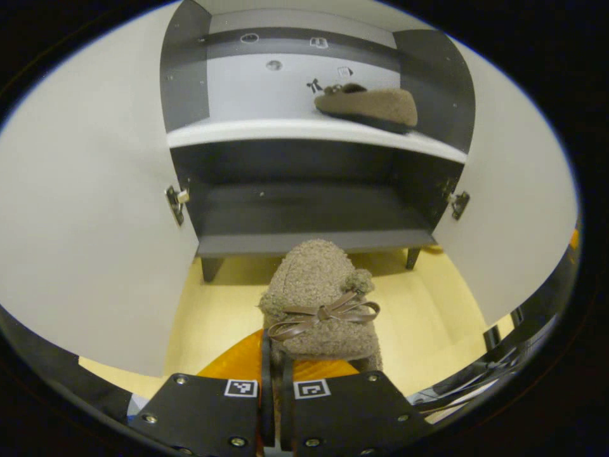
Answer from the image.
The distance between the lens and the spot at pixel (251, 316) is 9.6 inches.
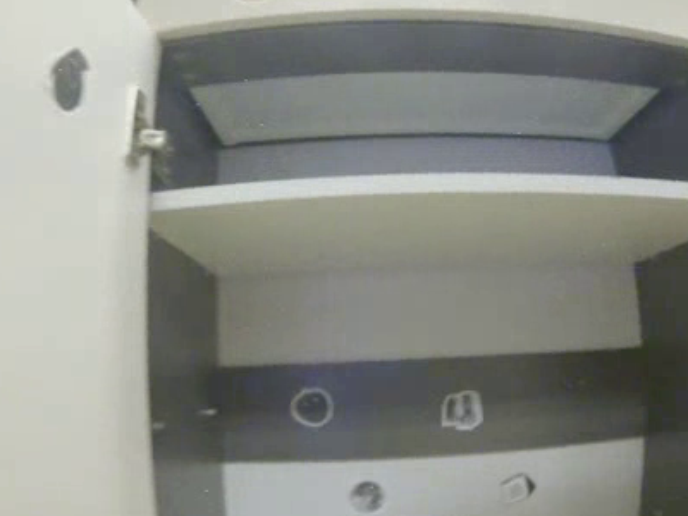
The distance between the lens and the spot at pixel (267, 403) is 21.3 inches.
